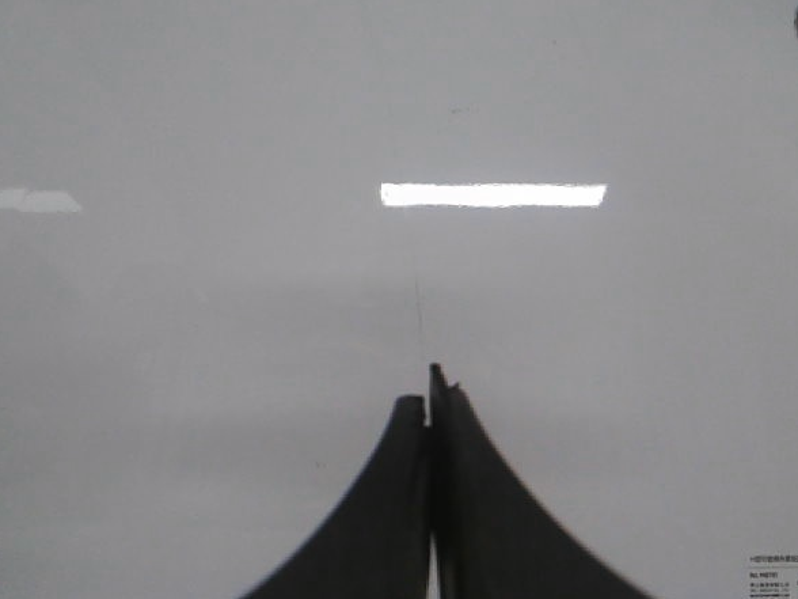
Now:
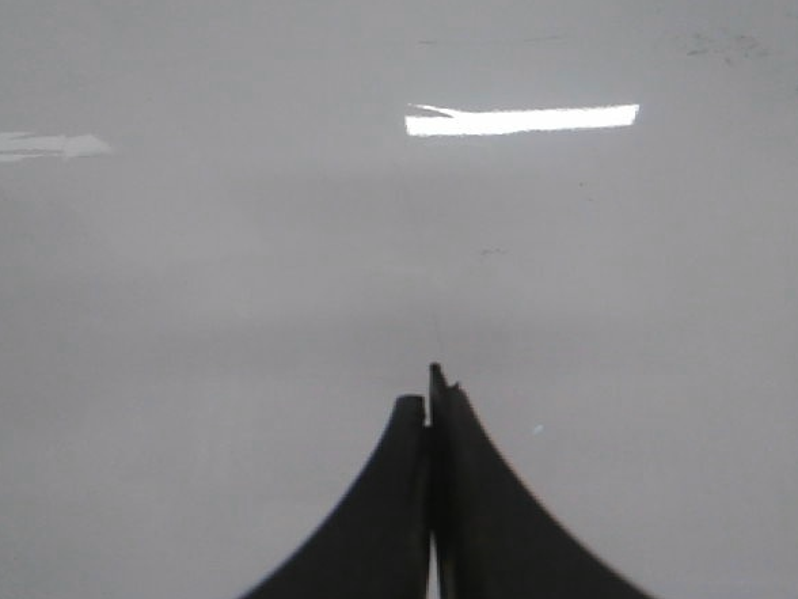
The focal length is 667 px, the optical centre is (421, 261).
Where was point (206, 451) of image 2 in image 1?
[143, 322]
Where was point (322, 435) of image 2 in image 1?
[271, 304]
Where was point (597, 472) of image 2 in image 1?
[565, 340]
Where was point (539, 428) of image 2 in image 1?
[504, 293]
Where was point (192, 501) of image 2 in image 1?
[122, 379]
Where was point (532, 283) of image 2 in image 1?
[500, 140]
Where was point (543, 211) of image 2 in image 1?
[513, 67]
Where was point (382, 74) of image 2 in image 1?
out of view
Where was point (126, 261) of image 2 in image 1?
[74, 109]
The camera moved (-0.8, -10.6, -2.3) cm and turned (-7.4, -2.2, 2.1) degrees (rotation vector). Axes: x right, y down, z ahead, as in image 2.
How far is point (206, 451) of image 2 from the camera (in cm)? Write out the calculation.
Same point in image 1: (143, 322)
Lens distortion: small
Corrected for the turn = (143, 322) rotated by (7.4, 2.2, -2.1) degrees = (175, 245)
Parallax in y = 245 - 451 = -206 px
Pixels from centre = 245 - 261 = -16 px
Depth = (focal length * move down - pixels from centre * move ahead) / parallax = (667 * (-10.6) - (-16) * (-2.3)) / (-206) = (-7070.2 - 36.8) / (-206) = -7107 / (-206) = 34.5 cm
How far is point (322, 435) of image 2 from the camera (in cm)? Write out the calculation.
Same point in image 1: (271, 304)
Lens distortion: small
Corrected for the turn = (271, 304) rotated by (7.4, 2.2, -2.1) degrees = (298, 223)
Parallax in y = 223 - 435 = -212 px
Pixels from centre = 223 - 261 = -38 px
Depth = (focal length * move down - pixels from centre * move ahead) / parallax = (667 * (-10.6) - (-38) * (-2.3)) / (-212) = (-7070.2 - 87.4) / (-212) = -7157.6 / (-212) = 33.8 cm
